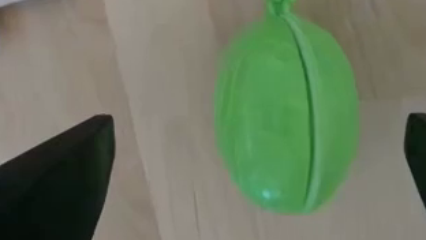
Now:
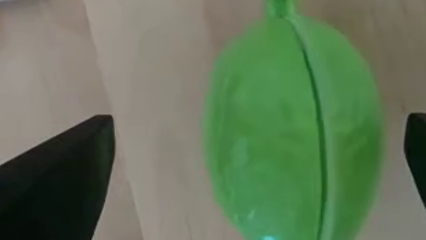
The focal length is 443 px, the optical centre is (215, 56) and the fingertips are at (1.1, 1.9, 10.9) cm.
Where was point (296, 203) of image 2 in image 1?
[290, 167]
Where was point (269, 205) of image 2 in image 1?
[268, 168]
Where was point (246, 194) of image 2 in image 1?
[249, 159]
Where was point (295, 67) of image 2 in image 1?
[291, 60]
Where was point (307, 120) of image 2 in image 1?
[300, 102]
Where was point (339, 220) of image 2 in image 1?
[324, 178]
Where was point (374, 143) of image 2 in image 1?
[353, 117]
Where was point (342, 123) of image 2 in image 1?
[327, 102]
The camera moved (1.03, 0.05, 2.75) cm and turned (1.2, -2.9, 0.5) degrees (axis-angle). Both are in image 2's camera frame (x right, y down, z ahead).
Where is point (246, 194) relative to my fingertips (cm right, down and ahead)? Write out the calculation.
Match in image 1: (249, 159)
Lens distortion: small
With the camera's turn undone = (249, 159) rotated by (-1.2, 2.9, -0.5) degrees = (273, 169)
Shift in x = 273 − 246 = 27 px
Pixels from centre = 273 − 215 = 58 px
Depth = (focal length × move right − pixels from centre × move ahead) / shift = (443 × 1.03 − 58 × 2.75) / 27 = (456.29 − 159.5) / 27 = 296.79 / 27 = 11.0 cm
Right of the camera = (x − centre x) × depth / focal length = (246 − 215) × 11.0 / 443 = 0.8 cm
Down from the camera = (y − centre y) × depth / focal length = (194 − 56) × 11.0 / 443 = 3.4 cm
Offset = (right, down, depth) − fingertips = (0.8, 3.4, 11.0) − (1.1, 1.9, 10.9) = (-0.3, 1.5, 0.1) cm
Between the fingers? maybe
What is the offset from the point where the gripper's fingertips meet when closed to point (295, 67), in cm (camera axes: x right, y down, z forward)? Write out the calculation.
Match in image 1: (291, 60)
Lens distortion: small
With the camera's turn undone = (291, 60) rotated by (-1.2, 2.9, -0.5) degrees = (314, 69)
Shift in x = 314 − 295 = 19 px
Pixels from centre = 314 − 215 = 99 px
Depth = (focal length × move right − pixels from centre × move ahead) / shift = (443 × 1.03 − 99 × 2.75) / 19 = (456.29 − 272.25) / 19 = 184.04 / 19 = 9.7 cm
Right of the camera = (x − centre x) × depth / focal length = (295 − 215) × 9.7 / 443 = 1.8 cm
Down from the camera = (y − centre y) × depth / focal length = (67 − 56) × 9.7 / 443 = 0.2 cm
Offset = (right, down, depth) − fingertips = (1.8, 0.2, 9.7) − (1.1, 1.9, 10.9) = (0.7, -1.7, -1.2) cm
Between the fingers? no
